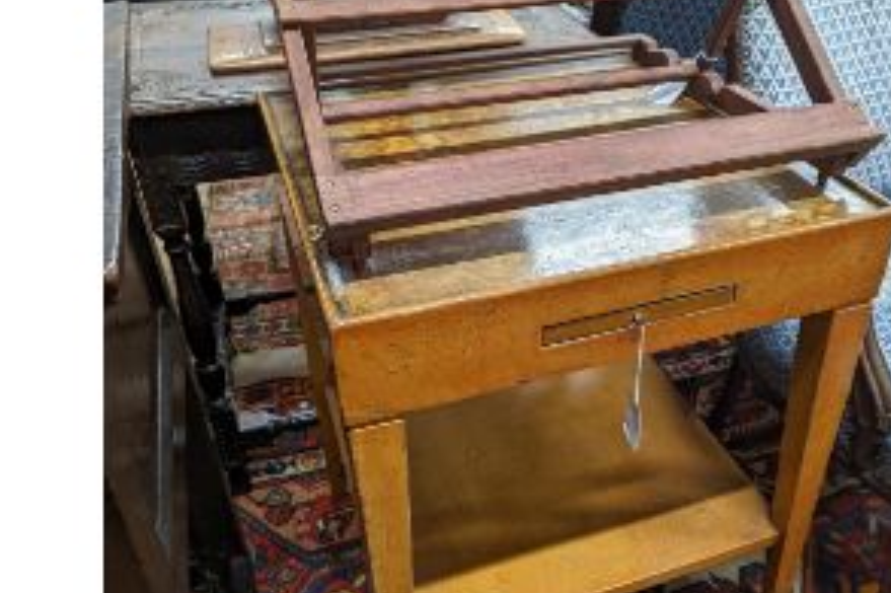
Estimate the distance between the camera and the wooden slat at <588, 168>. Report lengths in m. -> 0.703
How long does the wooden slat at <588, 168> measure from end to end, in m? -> 0.397
